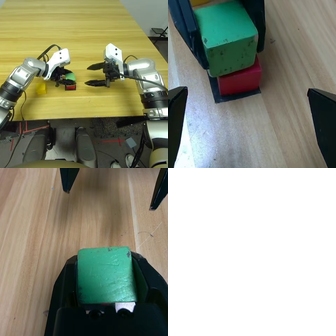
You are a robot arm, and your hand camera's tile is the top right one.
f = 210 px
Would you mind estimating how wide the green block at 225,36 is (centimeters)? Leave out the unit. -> 4.2
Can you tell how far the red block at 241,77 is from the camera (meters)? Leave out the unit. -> 0.202
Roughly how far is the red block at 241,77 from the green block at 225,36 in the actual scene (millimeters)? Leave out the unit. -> 53
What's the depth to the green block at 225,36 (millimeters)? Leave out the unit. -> 162
